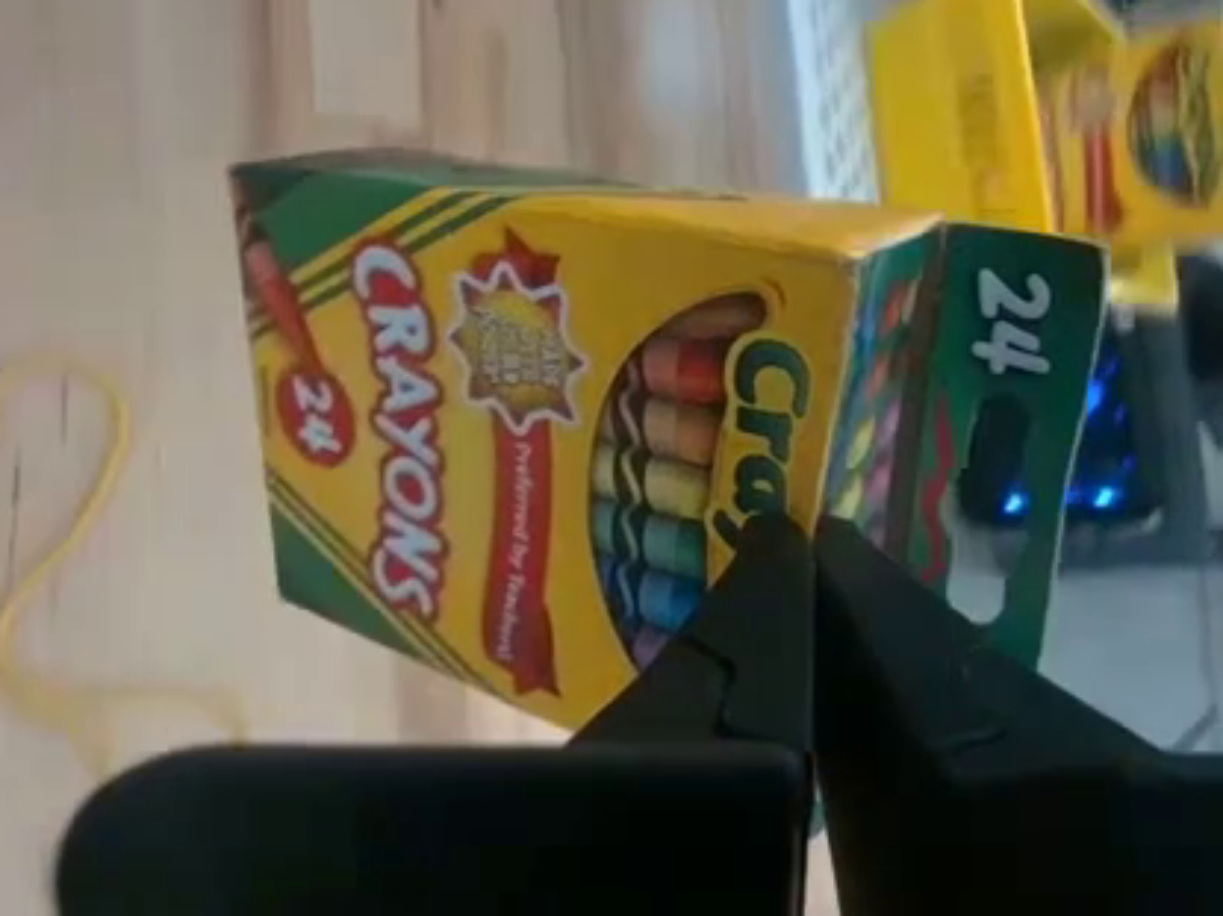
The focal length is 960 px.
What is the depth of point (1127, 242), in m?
0.33
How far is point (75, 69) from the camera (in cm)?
25.4
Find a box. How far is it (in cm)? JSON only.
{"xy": [587, 366], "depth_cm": 11.4}
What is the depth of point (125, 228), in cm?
26.0
